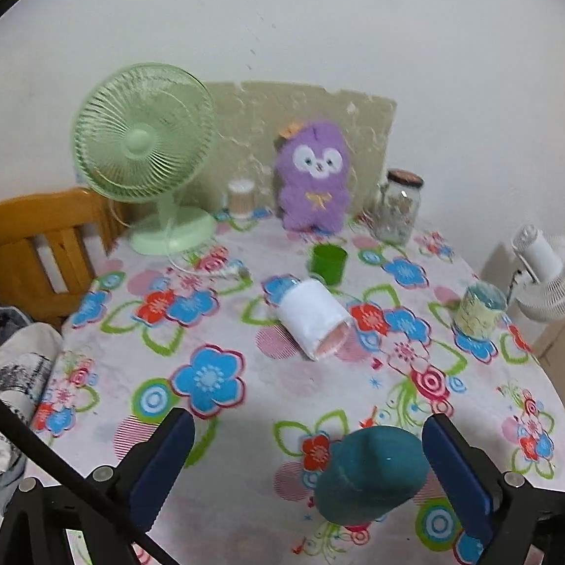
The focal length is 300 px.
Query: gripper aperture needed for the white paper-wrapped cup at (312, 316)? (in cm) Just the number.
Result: 6
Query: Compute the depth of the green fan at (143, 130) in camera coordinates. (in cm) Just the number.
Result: 29
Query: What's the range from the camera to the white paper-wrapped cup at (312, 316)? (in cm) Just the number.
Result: 32
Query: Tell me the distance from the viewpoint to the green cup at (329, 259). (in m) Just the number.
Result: 0.46
